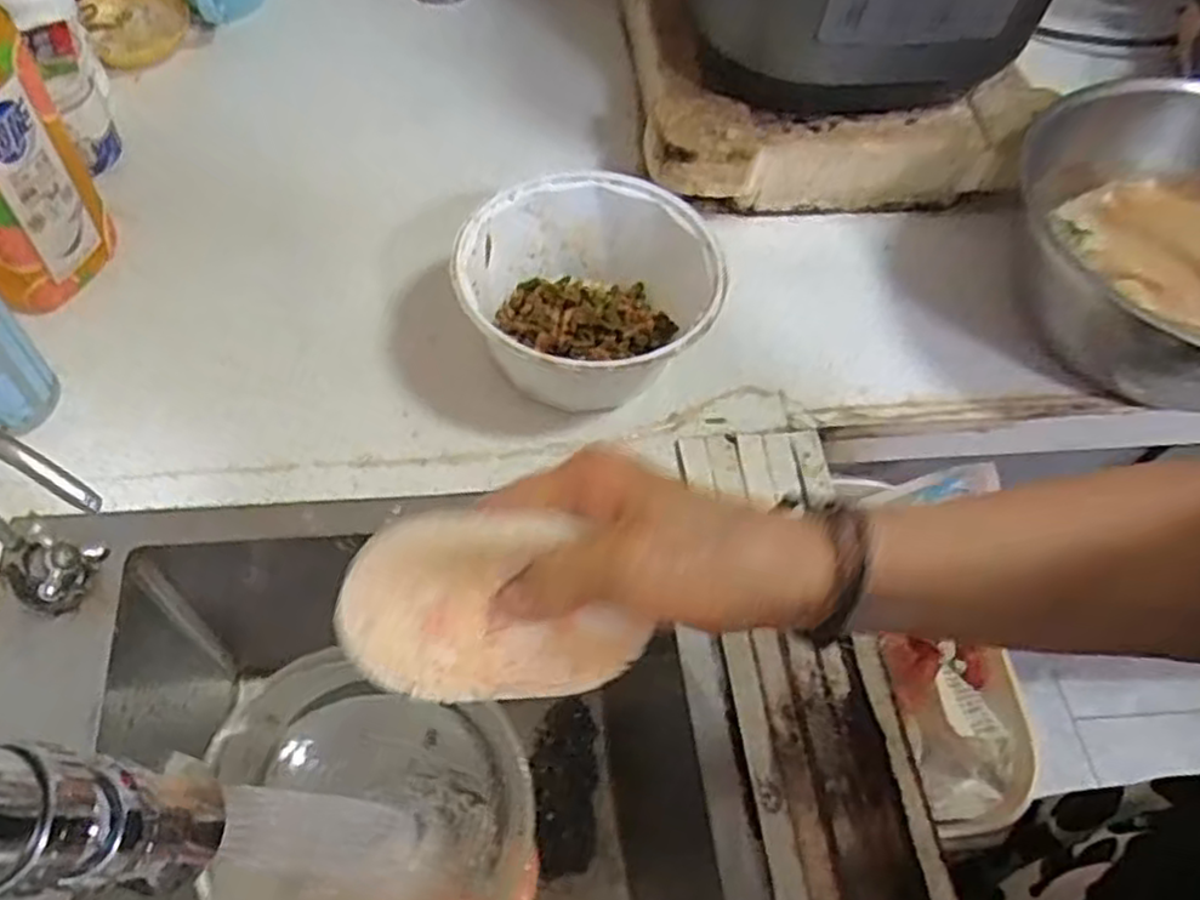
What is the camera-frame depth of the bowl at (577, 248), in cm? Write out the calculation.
Edge pixels: (452, 286), (727, 286)
Physical size across the view ≈ 18.3 cm
Apparent size = 727 - 452 = 275 px
Focal length ≈ 830 px
Depth = focal length * physical size / apparent size = 830 * 18.3 / 275 = 55.2 cm
